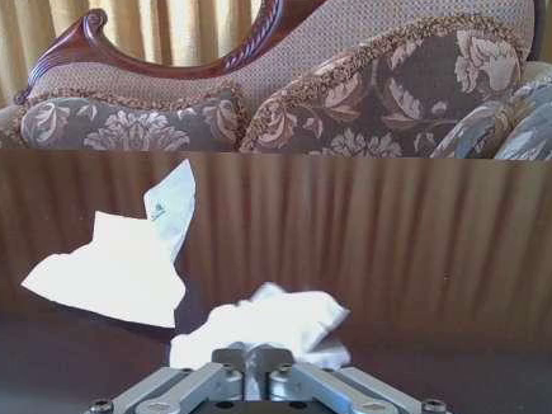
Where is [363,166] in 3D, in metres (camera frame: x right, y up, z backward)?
(0.082, 0.037, -0.486)

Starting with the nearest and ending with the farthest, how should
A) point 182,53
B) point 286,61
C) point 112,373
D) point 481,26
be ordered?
point 112,373, point 481,26, point 286,61, point 182,53

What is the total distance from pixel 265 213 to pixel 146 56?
197.1 centimetres

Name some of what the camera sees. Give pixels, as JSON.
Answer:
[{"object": "crumpled white paper scrap", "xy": [263, 319]}]

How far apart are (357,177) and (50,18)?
85.52 inches

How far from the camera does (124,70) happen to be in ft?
5.446

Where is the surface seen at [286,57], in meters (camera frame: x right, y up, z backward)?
(0.028, 0.462, -1.591)

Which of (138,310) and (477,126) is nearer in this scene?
(138,310)

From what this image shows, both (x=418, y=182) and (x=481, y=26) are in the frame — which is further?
(x=481, y=26)

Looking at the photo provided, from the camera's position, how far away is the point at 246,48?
5.362 feet

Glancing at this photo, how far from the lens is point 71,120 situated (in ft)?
4.766

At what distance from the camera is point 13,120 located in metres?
1.538

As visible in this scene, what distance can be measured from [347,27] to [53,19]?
1.386 m

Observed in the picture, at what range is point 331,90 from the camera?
1388 millimetres

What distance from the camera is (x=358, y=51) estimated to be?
54.38 inches

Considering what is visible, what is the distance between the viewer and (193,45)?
2131 millimetres

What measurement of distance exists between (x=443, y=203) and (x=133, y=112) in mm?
1248

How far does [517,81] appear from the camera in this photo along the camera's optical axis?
134.6 centimetres
